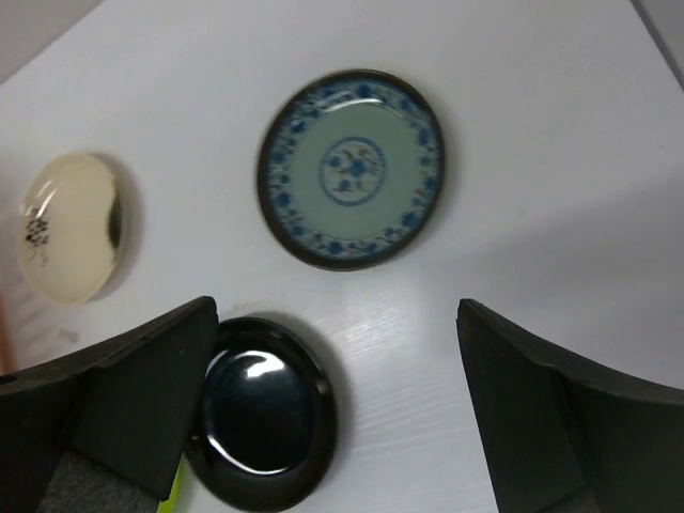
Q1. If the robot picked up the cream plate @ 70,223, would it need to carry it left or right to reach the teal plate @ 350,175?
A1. right

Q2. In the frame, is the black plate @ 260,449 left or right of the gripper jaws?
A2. left

